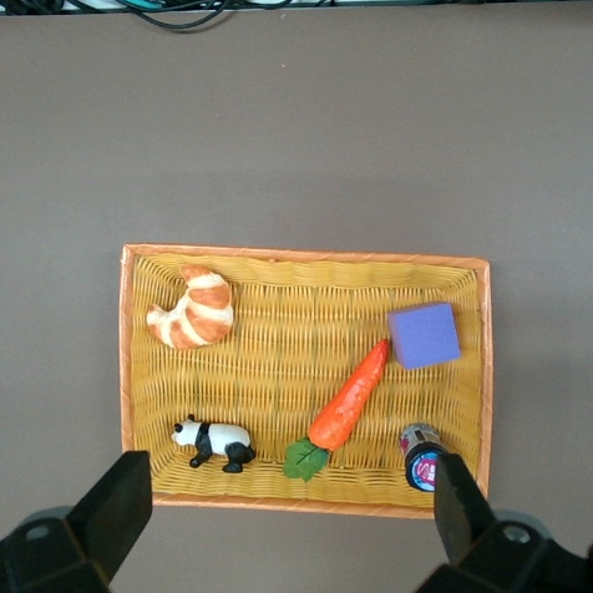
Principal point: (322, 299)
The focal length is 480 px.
Give me the signed offset of the croissant toy from the camera along each of the axes x right, y down, z forward, in centimetres. (-13.6, 2.5, 52.8)
